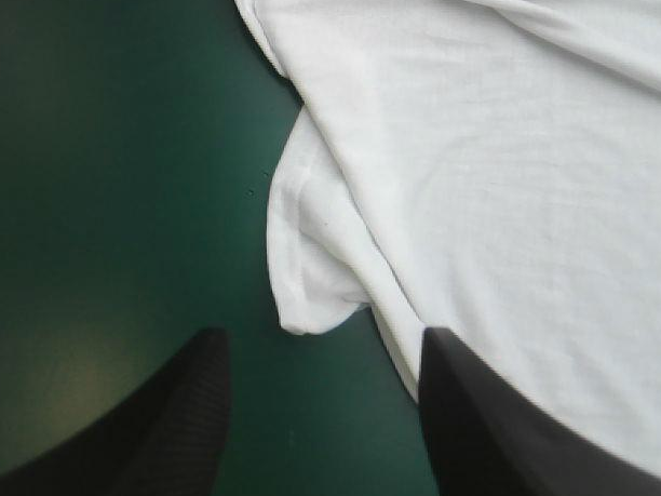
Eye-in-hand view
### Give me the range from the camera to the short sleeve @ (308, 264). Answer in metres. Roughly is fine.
0.30m

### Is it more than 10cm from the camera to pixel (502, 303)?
yes

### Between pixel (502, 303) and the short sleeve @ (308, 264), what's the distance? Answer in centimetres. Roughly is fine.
11cm

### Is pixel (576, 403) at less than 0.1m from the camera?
no

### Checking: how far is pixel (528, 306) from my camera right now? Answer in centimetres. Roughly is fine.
31cm

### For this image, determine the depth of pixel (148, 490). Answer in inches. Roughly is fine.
3in

